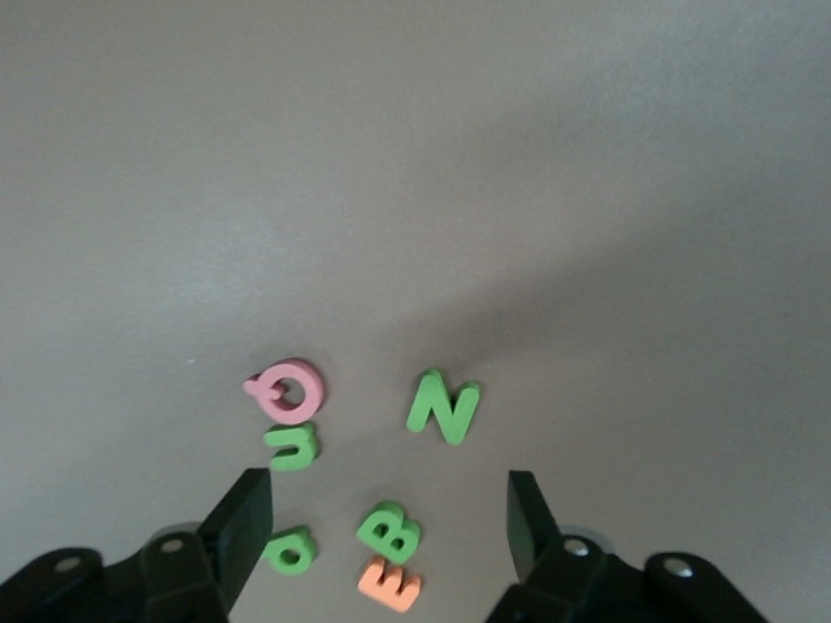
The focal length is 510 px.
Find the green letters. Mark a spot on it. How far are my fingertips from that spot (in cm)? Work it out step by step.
Where the fingertips would meet: at (388, 507), depth ≈ 16.4 cm
Green letters: at (442, 408), depth ≈ 25.0 cm
Ahead = object depth − fingertip depth = 25.0 − 16.4 = 8.6 cm
Right of the fingertips ≈ 2.1 cm
Down from the fingertips ≈ -1.7 cm
Distance = √(ahead² + right² + down²) = √(8.6² + 2.1² + (-1.7)²) = 9.0 cm
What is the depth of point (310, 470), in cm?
27.1
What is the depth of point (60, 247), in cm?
25.0
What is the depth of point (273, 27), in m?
0.220
